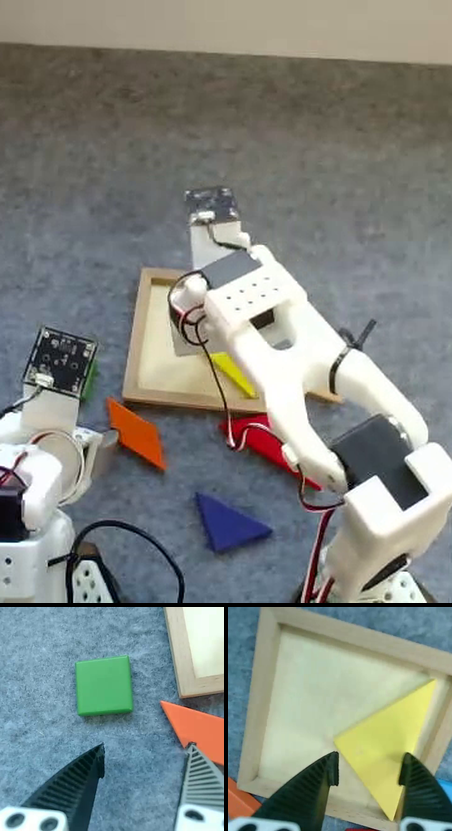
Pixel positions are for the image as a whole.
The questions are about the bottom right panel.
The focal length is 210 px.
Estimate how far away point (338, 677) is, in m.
0.126
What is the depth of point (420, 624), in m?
0.118
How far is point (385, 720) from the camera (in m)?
0.127
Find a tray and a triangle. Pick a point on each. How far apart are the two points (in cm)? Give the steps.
Tray: at (259, 700), depth ≈ 12.8 cm
Triangle: at (386, 742), depth ≈ 13.1 cm
Difference in the image plane ≈ 8.2 cm
Depth difference = 13.1 - 12.8 = 0.3 cm
Distance = √(difference in the image plane² + depth difference²) = √(8.2² + 0.3²) = 8.2 cm
